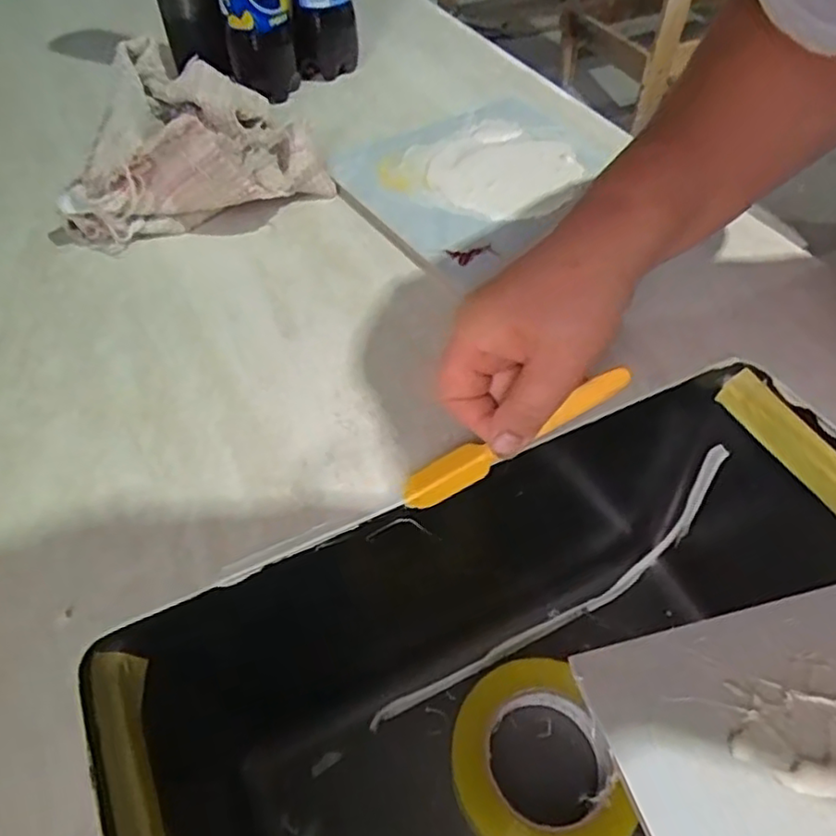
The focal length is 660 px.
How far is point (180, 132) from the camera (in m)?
0.462
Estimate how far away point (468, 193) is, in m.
0.513
